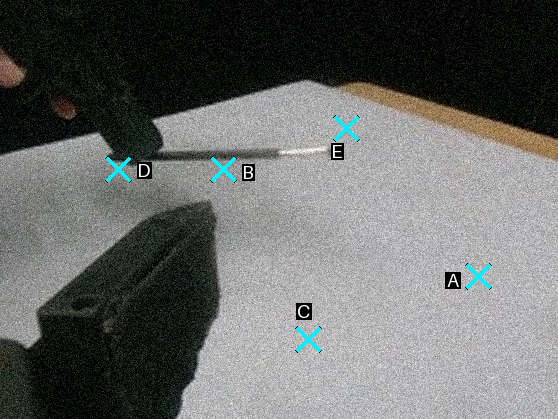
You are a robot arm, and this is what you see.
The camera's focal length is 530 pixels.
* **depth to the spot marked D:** 52 centimetres
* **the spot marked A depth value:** 32 centimetres
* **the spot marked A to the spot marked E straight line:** 28 centimetres
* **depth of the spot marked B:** 50 centimetres
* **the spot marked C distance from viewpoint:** 29 centimetres
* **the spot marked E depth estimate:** 57 centimetres
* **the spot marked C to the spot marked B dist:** 24 centimetres
